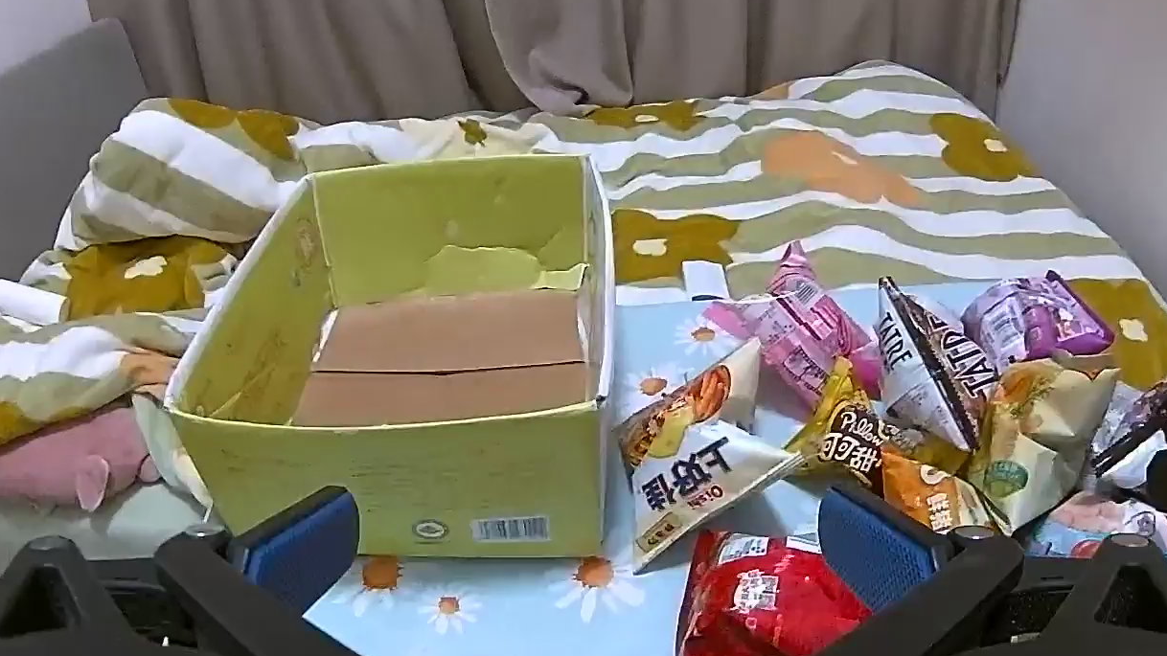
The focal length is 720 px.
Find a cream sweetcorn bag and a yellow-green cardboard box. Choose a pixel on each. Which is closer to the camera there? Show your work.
Cream sweetcorn bag: pixel (694, 459), depth ≈ 39.6 cm
Yellow-green cardboard box: pixel (358, 234), depth ≈ 59.5 cm
Depths: 39.6 < 59.5
Closer to the camera: cream sweetcorn bag
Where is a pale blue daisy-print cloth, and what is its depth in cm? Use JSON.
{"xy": [593, 622], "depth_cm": 38.8}
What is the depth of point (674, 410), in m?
0.411
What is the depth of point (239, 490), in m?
0.372
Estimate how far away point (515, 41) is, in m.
1.388
